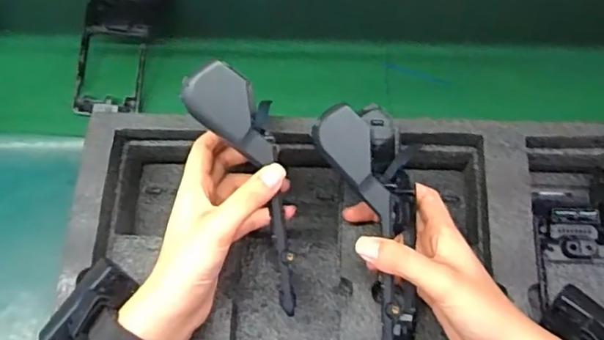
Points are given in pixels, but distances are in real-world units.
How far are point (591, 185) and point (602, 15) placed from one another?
1.567ft

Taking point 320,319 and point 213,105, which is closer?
point 213,105

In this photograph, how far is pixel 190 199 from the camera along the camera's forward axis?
1.329ft

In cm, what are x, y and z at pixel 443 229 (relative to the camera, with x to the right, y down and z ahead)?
(9.7, 4.1, 40.5)

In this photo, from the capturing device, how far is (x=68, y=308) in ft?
1.345

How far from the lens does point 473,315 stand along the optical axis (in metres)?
0.367

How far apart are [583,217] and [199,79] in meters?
0.335

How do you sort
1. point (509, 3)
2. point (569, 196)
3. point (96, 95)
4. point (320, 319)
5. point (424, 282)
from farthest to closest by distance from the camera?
point (509, 3) → point (96, 95) → point (569, 196) → point (320, 319) → point (424, 282)

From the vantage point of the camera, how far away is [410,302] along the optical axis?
0.455 meters

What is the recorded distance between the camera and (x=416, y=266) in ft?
1.204

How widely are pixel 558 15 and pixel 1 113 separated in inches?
31.78

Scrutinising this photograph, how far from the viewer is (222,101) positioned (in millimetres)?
379

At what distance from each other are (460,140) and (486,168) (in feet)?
0.104

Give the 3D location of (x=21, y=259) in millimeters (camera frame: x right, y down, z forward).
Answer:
(-270, 86, 564)

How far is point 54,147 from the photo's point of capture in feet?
1.968

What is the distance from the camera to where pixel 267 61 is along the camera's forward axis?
2.234ft

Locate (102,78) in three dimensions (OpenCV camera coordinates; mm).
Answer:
(-216, -99, 634)

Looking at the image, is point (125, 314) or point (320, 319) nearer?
point (125, 314)

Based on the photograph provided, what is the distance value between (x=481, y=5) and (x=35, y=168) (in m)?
0.729

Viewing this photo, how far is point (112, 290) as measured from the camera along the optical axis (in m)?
0.416

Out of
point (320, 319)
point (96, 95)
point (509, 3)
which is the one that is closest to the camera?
point (320, 319)

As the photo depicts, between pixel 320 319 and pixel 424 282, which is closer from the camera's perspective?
pixel 424 282

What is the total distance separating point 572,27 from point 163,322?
81.2cm
